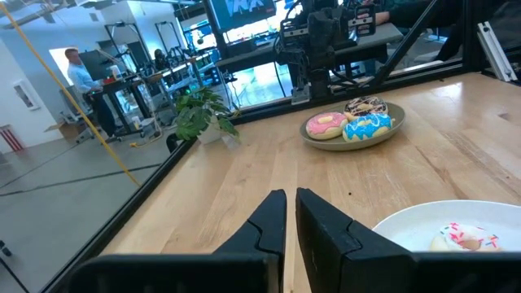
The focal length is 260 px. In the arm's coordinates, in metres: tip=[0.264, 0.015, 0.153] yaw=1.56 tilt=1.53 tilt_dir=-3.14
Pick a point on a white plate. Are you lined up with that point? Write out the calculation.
White plate: pixel (407, 224)
Spot straight below the gripper: below the image
Gap right in the image ≈ 0.101 m
Gap up in the image ≈ 0.123 m
Image right, in the arm's axes = (cos(yaw), sin(yaw)) = (cos(1.56), sin(1.56)) = (0.011, 1.000)
Image up, in the arm's axes = (-sin(yaw), cos(yaw)) = (-1.000, 0.011)
Move = gap right * image right + gap up * image up = 0.101 * (0.011, 1.000) + 0.123 * (-1.000, 0.011) = (-0.122, 0.102) m
New position = tip + move = (0.264, 0.015) + (-0.122, 0.102) = (0.142, 0.117) m
Distance to move = sqrt((-0.122)^2 + 0.102^2) = 0.159 m
Lined up (within 0.02 m)? 0.159 >= 0.02, so no
